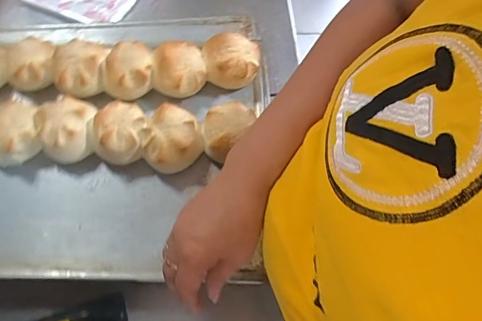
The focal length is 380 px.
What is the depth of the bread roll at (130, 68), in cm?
51.9
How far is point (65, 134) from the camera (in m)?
0.455
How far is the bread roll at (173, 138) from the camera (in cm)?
46.8
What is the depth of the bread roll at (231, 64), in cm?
51.9
